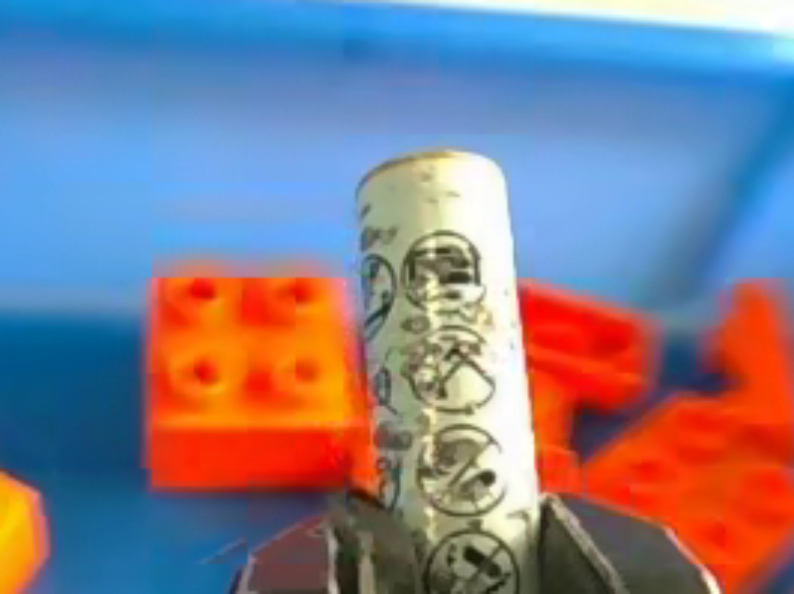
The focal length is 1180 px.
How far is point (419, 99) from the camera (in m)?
0.167
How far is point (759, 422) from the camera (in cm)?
18.8
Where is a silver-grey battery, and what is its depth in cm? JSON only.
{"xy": [446, 368], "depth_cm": 10.2}
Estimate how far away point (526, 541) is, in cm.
9.6
